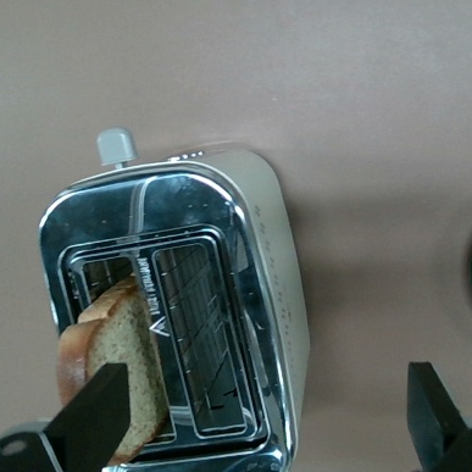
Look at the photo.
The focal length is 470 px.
Would the test x > width / 2 evaluate to true for the bread slice at (110, 333)? Return JSON.
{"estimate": "no"}
Which direction would be a mistaken instruction for sliding from the toaster at (192, 223) over to the bread slice at (110, 333) in this image, right or left? Return JSON.
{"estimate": "right"}
